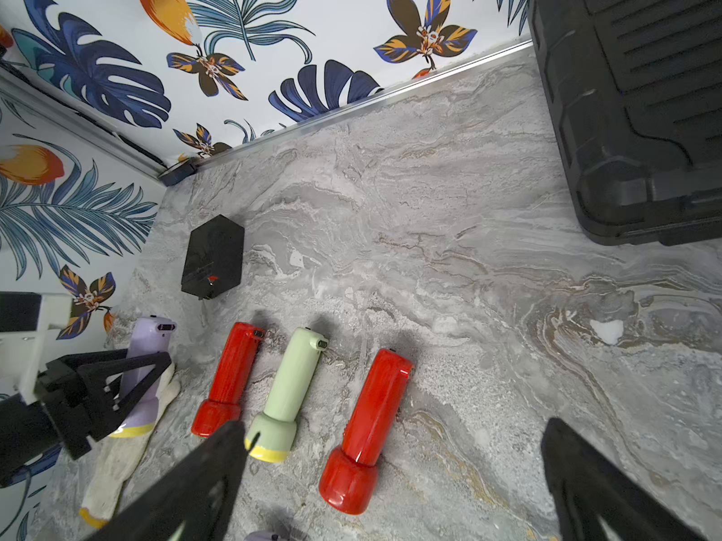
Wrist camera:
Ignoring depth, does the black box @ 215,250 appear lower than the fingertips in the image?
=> no
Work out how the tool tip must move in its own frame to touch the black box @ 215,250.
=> left by 10.4 inches, down by 3.6 inches, forward by 13.2 inches
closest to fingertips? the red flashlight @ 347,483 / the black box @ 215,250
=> red flashlight
